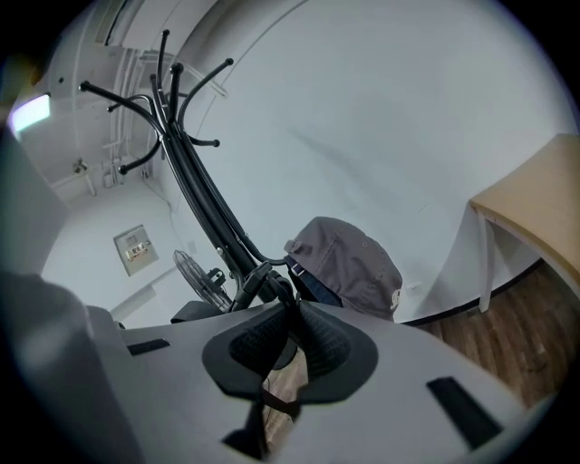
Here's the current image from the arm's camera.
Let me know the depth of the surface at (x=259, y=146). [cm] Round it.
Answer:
72 centimeters.
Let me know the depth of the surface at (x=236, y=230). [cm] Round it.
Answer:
20 centimeters.
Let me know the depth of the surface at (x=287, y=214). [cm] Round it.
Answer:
81 centimeters.
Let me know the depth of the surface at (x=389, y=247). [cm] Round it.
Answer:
60 centimeters.
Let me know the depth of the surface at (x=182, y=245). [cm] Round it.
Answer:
175 centimeters.
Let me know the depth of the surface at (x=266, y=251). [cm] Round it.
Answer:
104 centimeters.
